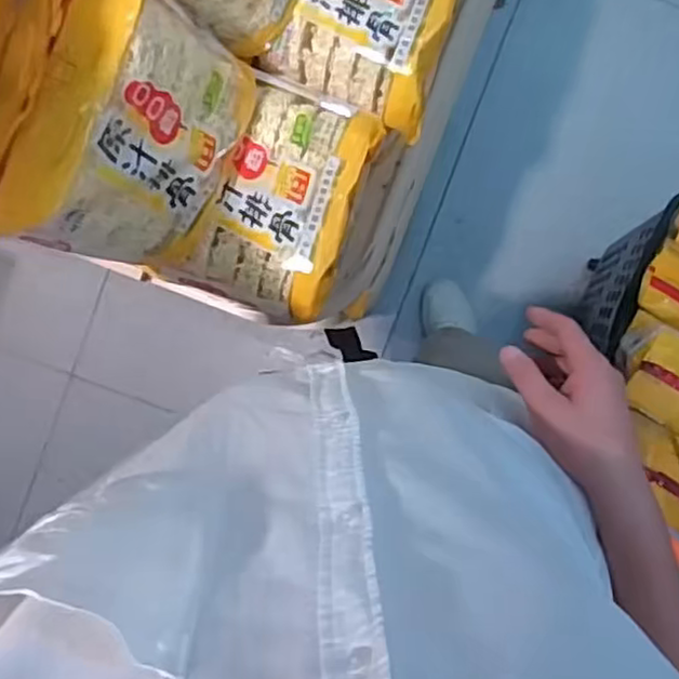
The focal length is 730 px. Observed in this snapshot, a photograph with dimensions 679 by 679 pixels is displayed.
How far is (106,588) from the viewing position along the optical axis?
0.880ft

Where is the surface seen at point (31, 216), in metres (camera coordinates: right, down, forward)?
(-0.205, -0.081, 0.532)

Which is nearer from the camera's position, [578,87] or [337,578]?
[337,578]

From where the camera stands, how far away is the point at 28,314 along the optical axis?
5.331ft

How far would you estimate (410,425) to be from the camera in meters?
0.45

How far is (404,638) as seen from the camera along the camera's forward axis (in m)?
0.26

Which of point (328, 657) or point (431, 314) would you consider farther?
point (431, 314)

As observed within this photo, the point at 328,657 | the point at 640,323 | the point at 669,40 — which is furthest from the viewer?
the point at 669,40

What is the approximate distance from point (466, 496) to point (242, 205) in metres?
0.39

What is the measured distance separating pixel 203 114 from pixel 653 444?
0.57 m

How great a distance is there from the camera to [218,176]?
0.65 meters

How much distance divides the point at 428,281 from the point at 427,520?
4.042 feet

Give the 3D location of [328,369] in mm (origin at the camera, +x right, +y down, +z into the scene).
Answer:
(-6, 22, 514)

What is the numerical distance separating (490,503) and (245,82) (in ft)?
1.43

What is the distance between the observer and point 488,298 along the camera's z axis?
158.5 cm

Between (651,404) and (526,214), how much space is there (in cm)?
84.7

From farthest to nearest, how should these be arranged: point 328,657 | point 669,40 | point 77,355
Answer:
point 77,355 → point 669,40 → point 328,657

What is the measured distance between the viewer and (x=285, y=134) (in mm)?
668

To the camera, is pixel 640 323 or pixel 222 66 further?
pixel 640 323

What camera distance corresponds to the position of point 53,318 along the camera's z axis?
1625 mm

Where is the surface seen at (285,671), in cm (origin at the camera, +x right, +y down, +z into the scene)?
(-1.8, 11.7, 25.3)

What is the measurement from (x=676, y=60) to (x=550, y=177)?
1.106ft

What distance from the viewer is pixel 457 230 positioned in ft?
5.00
